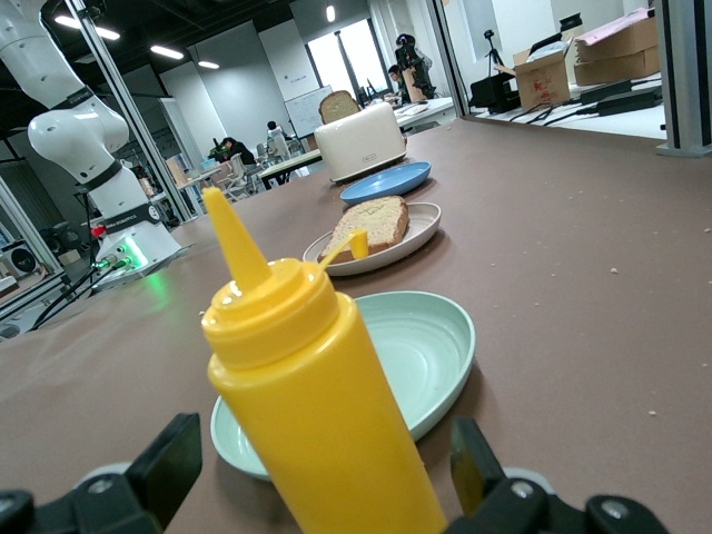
Query: Along the viewing direction, how far away is the spot at pixel column 40, row 363 in mm? A rough figure will do.
Result: 662
Query: Now determine: the spot at pixel column 299, row 447 or the spot at pixel column 111, row 385, which is farther from the camera?
Result: spot at pixel column 111, row 385
Query: I need to know if the spot at pixel column 585, row 80 is closer than 2000 mm to the camera. Yes or no?
Result: yes
Query: Give me the depth of the spot at pixel column 117, row 92. (Unit: mm) A rough figure will do.
Result: 1545
